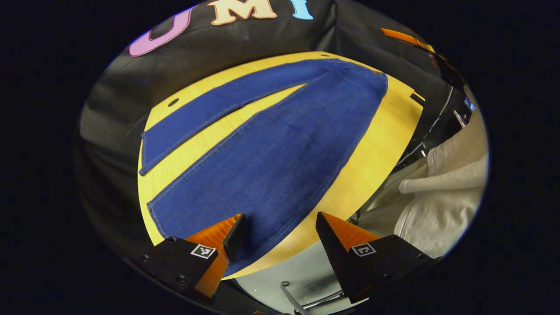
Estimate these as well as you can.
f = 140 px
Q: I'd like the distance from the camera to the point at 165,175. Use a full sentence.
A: The picture puts the point at 165,175 at a depth of 210 mm.
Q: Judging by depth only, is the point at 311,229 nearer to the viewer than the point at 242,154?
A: Yes.
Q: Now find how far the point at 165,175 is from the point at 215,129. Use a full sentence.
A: In the real scene, the point at 215,129 and the point at 165,175 are separated by 155 mm, point to point.
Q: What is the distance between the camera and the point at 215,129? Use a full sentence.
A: The depth of the point at 215,129 is 263 mm.
